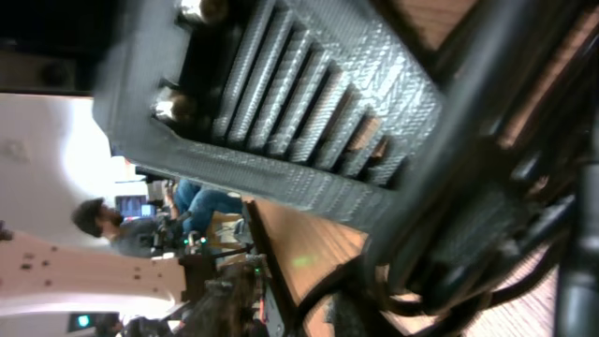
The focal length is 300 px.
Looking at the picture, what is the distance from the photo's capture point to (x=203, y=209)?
74.97 inches

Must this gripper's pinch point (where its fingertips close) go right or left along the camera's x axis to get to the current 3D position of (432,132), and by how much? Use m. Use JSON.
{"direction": "right", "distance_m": 0.020}

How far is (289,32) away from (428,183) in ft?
0.109

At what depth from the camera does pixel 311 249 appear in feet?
1.239

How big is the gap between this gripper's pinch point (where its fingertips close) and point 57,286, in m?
0.308

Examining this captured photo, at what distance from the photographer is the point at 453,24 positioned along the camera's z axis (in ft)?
0.612

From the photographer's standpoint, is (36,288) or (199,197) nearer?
(36,288)

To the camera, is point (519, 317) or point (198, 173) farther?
point (519, 317)

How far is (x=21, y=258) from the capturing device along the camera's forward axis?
27.1cm

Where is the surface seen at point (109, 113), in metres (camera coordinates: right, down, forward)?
(-0.042, -0.012, 0.067)

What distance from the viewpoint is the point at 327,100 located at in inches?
2.04

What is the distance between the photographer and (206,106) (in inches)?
2.51

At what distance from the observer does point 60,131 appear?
132.19 inches

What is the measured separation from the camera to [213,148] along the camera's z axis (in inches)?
2.48

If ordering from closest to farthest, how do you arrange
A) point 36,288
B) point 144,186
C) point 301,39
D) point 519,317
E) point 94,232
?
point 301,39 < point 519,317 < point 36,288 < point 94,232 < point 144,186

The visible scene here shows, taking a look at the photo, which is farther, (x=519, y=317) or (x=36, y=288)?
(x=36, y=288)

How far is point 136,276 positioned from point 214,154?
0.360 metres

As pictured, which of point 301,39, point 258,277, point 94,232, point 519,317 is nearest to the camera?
point 301,39

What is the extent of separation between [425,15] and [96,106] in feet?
0.692

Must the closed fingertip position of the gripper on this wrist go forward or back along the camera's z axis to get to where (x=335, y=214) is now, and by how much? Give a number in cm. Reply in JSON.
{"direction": "back", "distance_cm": 3.8}

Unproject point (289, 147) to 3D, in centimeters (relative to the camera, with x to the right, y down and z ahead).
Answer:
(-0.1, -0.4, 5.8)

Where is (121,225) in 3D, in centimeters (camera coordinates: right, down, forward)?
(-121.3, 40.2, 208.5)

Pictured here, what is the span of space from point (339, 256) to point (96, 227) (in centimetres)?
232.0

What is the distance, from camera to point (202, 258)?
438 mm

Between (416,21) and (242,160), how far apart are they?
20.5cm

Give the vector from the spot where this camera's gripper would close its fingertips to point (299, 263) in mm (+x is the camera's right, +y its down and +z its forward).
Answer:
(4, 96, 317)
